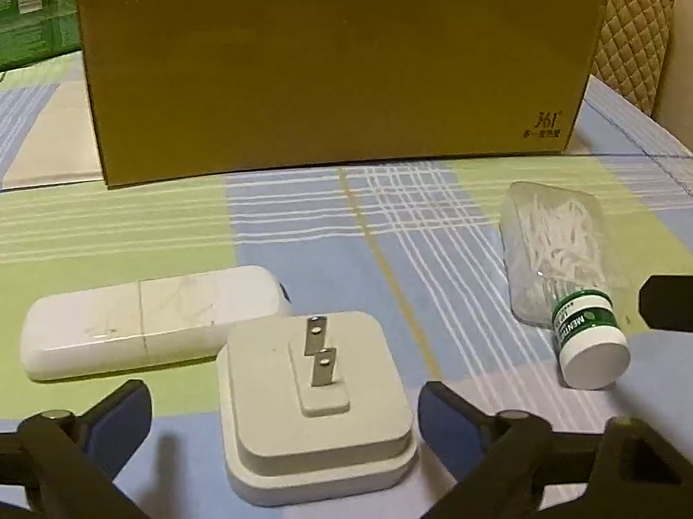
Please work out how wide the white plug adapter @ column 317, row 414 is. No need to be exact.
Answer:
6 centimetres
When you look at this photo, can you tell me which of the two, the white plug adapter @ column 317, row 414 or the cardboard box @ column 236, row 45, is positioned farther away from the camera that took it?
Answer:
the cardboard box
